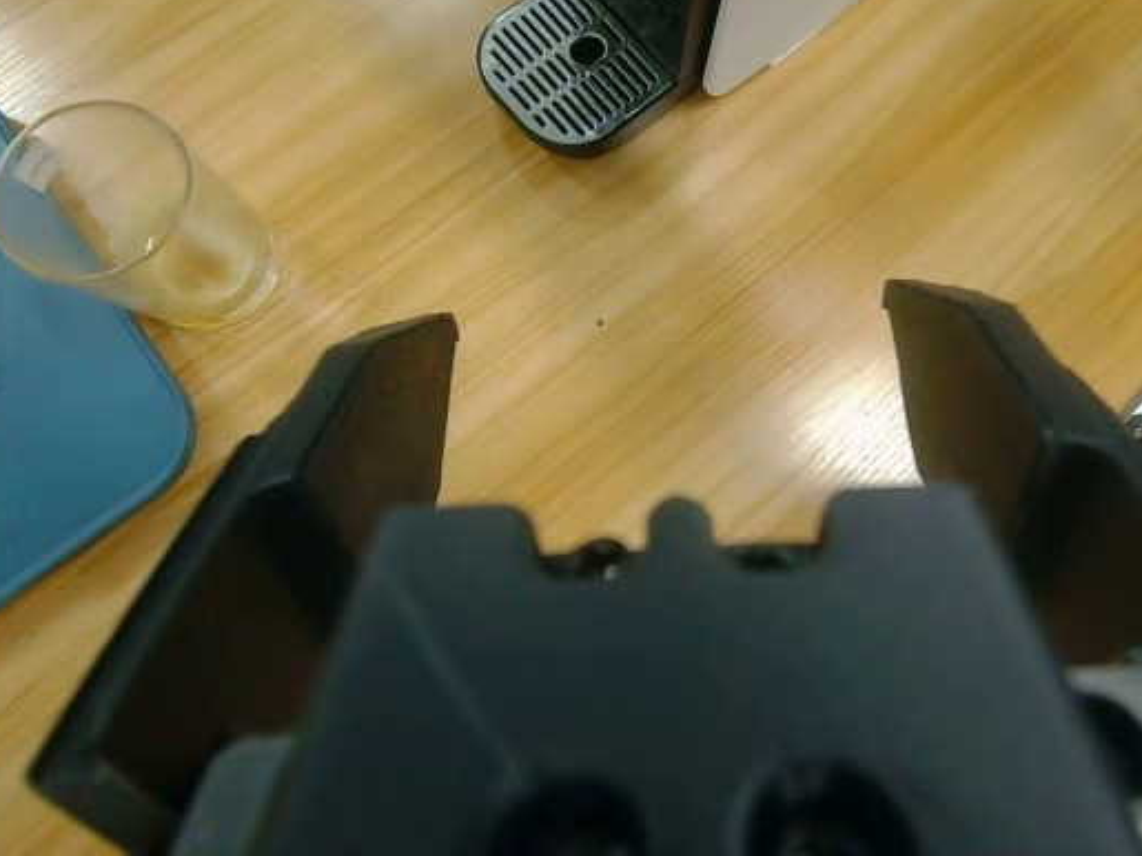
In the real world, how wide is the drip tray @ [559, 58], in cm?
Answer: about 8.3 cm
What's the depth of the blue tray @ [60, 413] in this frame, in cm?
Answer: about 29.8 cm
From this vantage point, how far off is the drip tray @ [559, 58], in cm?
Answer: about 33.2 cm
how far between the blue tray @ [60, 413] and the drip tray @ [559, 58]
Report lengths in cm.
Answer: about 28.8 cm
